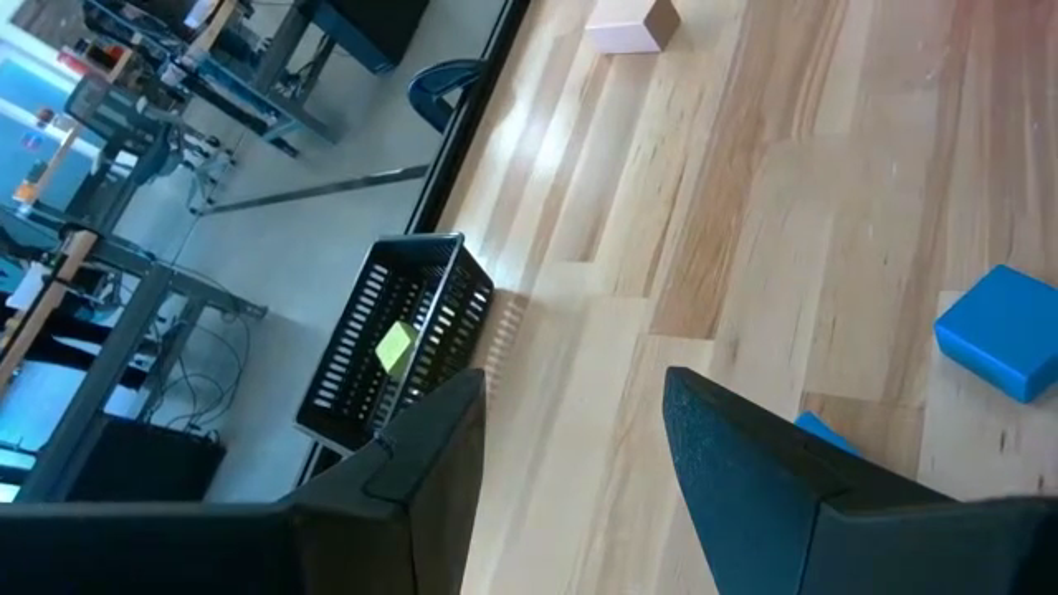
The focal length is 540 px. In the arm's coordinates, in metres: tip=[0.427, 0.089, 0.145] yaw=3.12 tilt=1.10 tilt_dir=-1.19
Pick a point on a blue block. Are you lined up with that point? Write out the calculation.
Blue block: at (997, 329)
Going straight down, the gripper lands at: (802, 530)
Offset right in the image ~ 0.083 m
Offset up in the image ~ 0.045 m
Image right, in the arm's axes = (cos(yaw), sin(yaw)) = (cos(3.12), sin(3.12)) = (-1.000, 0.022)
Image up, in the arm's axes = (-sin(yaw), cos(yaw)) = (-0.022, -1.000)
Move = offset right * image right + offset up * image up = 0.083 * (-1.000, 0.022) + 0.045 * (-0.022, -1.000) = (-0.084, -0.043) m
Goal = tip + move = (0.427, 0.089) + (-0.084, -0.043) = (0.343, 0.046) m
Length of the move = sqrt((-0.084)**2 + (-0.043)**2) = 0.094 m
Lined up (within 0.02 m)? 0.094 >= 0.02, so no
